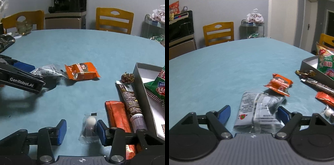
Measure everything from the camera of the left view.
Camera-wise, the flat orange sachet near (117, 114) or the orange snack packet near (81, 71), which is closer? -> the flat orange sachet
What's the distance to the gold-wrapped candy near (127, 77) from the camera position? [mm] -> 237 mm
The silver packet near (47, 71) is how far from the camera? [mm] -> 224 mm
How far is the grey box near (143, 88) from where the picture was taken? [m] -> 0.183 m
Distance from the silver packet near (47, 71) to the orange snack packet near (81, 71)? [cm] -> 6.9 cm
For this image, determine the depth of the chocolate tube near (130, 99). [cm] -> 19.1 cm
